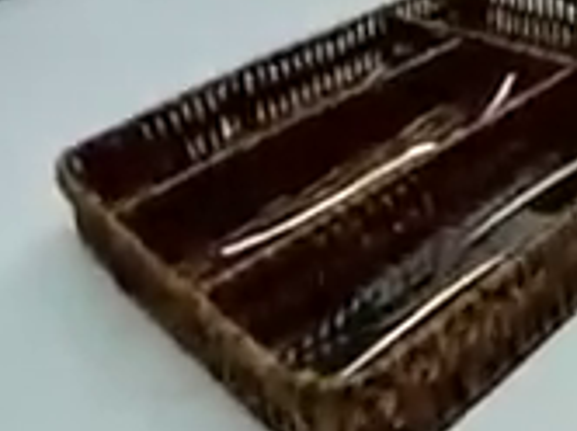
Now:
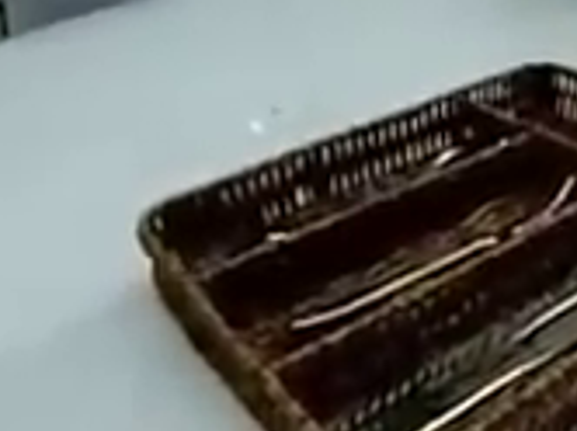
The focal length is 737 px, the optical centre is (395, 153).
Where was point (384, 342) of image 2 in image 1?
[325, 254]
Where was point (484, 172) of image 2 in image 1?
[417, 80]
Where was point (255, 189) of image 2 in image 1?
[178, 121]
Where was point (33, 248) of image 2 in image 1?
out of view
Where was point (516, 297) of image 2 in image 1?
[464, 200]
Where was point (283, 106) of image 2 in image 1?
[205, 51]
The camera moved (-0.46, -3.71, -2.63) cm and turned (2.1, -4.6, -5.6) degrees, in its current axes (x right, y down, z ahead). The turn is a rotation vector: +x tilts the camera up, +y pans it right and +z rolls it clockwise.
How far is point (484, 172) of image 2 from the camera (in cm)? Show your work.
Same point in image 1: (417, 80)
Lens distortion: small
With the camera's turn undone = (417, 80) rotated by (-2.1, 4.6, 5.6) degrees = (482, 112)
Shift in y = 112 - 172 = -60 px
Pixels from centre = 112 - 153 = -41 px
Depth = (focal length * move down - pixels from centre * move ahead) / shift = (737 * (-3.71) - (-41) * (-2.63)) / (-60) = (-2734.27 - 107.83) / (-60) = -2842.1 / (-60) = 47.4 cm
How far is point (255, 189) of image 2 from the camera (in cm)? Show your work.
Same point in image 1: (178, 121)
Lens distortion: too large to triangulate
Depth ~ 46.6 cm
